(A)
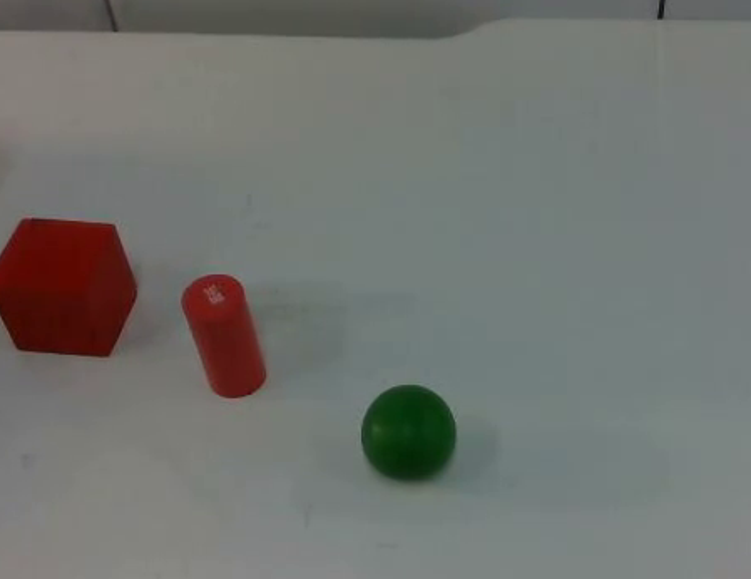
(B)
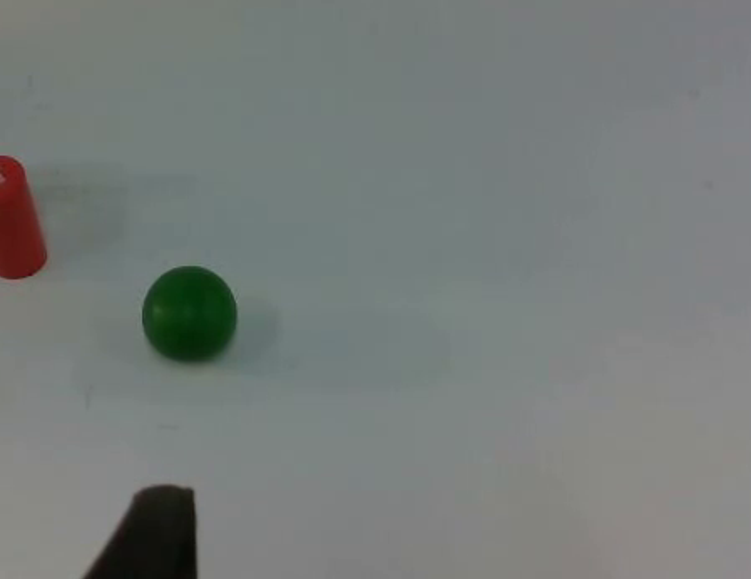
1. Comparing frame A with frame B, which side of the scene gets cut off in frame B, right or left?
left
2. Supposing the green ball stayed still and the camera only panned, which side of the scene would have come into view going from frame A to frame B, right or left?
right
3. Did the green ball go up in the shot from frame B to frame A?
no
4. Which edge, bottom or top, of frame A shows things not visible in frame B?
top
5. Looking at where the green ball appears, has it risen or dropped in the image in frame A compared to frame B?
dropped
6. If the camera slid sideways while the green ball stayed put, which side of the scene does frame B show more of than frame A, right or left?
right
